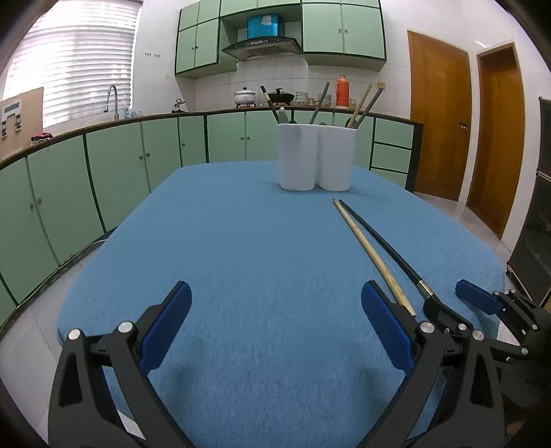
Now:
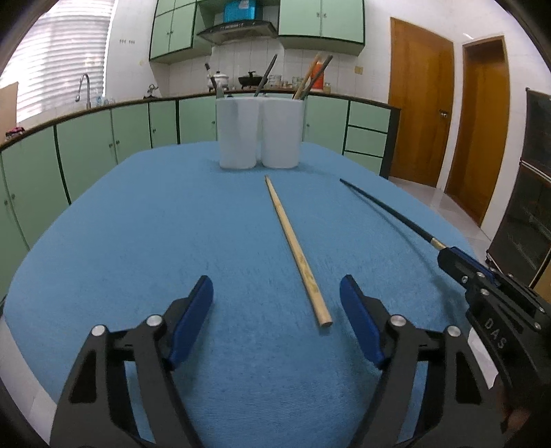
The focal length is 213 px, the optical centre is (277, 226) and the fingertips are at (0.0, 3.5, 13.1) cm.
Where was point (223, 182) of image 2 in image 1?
[285, 203]
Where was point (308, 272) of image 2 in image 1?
[394, 281]
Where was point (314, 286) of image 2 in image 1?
[402, 291]
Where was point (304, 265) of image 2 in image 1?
[390, 276]
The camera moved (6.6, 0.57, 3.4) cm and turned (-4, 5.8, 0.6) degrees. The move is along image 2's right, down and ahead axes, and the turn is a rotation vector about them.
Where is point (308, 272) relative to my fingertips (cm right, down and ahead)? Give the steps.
Same point in image 1: (394, 281)
Lens distortion: too large to triangulate
Depth by eye ~ 14.3 cm
Right of the camera = (x - centre x) * depth / focal length = (308 - 277) * 14.3 / 213 = 2.1 cm
Down from the camera = (y - centre y) * depth / focal length = (272 - 226) * 14.3 / 213 = 3.1 cm
Offset = (right, down, depth) - fingertips = (2.1, 3.1, 14.3) - (0.0, 3.5, 13.1) = (2.1, -0.4, 1.2) cm
Is that point where the fingertips would close? maybe
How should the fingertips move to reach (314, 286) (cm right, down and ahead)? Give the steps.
Same point in image 1: (402, 291)
Lens distortion: too large to triangulate
Depth by eye ~ 13.2 cm
Right of the camera = (x - centre x) * depth / focal length = (314 - 277) * 13.2 / 213 = 2.3 cm
Down from the camera = (y - centre y) * depth / focal length = (286 - 226) * 13.2 / 213 = 3.7 cm
Offset = (right, down, depth) - fingertips = (2.3, 3.7, 13.2) - (0.0, 3.5, 13.1) = (2.3, 0.2, 0.1) cm
Is that point where the fingertips would close? maybe
